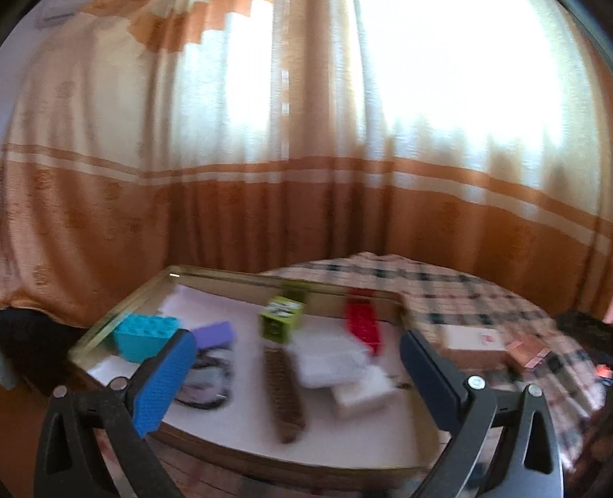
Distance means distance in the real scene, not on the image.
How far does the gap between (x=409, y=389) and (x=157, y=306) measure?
0.291 m

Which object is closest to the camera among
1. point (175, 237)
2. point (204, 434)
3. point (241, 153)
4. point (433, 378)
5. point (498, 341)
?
point (433, 378)

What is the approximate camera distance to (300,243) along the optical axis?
676mm

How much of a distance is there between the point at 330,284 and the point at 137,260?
0.969 meters

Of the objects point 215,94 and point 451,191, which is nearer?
point 451,191

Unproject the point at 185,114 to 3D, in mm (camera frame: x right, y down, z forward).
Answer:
(-538, -621, 894)

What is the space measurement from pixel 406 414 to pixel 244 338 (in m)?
0.174

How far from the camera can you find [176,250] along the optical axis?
1084mm

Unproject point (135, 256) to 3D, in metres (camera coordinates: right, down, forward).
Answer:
(-0.735, 0.021, 0.866)

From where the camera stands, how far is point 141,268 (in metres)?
0.900

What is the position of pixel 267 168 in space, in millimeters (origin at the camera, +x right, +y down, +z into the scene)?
(-115, -240, 694)

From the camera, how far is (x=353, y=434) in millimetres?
140

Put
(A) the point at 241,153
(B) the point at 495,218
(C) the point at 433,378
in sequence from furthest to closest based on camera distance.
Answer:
(A) the point at 241,153
(B) the point at 495,218
(C) the point at 433,378

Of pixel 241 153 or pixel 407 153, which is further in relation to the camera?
pixel 241 153

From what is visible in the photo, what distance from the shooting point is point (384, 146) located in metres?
0.503

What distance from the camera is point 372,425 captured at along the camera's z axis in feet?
0.482

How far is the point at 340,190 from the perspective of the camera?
600mm

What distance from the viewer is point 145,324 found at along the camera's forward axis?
179 millimetres

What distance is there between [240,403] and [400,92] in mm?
592

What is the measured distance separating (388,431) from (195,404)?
0.150m

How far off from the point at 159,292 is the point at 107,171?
0.806 metres

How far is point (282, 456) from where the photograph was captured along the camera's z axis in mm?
122

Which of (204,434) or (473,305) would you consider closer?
(204,434)
